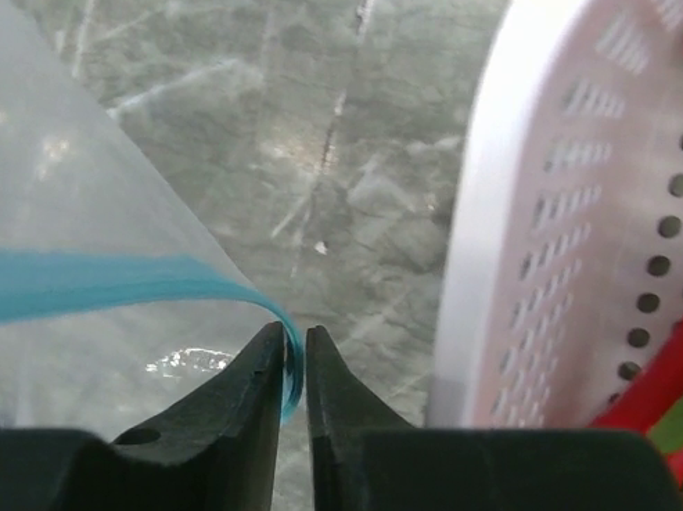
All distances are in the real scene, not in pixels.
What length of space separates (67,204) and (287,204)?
142 millimetres

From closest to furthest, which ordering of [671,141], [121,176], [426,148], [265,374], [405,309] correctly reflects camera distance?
[265,374]
[671,141]
[426,148]
[405,309]
[121,176]

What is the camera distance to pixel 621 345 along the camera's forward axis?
173 millimetres

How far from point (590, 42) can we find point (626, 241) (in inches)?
3.47

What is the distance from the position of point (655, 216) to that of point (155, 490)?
0.156 meters

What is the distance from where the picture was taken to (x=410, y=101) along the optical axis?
18.5 centimetres

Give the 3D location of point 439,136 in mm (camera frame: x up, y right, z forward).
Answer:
(39, 32, 184)

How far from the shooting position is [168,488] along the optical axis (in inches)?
2.10

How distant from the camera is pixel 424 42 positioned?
0.177 metres

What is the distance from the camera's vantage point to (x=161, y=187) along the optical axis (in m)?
0.248

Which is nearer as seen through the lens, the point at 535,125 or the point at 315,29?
the point at 535,125

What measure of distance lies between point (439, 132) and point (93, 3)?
0.537 feet

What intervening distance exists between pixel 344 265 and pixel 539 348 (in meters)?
0.089

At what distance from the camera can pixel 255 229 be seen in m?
0.231

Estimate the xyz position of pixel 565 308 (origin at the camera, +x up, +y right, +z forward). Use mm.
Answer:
(-15, 65, 160)

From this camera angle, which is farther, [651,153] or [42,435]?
[651,153]

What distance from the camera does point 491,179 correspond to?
9.3cm

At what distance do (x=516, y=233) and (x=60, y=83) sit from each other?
0.244 m

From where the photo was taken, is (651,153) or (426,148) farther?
(426,148)

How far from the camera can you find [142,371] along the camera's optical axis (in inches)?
11.82

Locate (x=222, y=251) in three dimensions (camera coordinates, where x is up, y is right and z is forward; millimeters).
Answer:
(2, -54, 242)

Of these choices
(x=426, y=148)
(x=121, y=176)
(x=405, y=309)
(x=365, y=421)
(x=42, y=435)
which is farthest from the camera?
(x=121, y=176)

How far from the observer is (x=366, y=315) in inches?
8.62
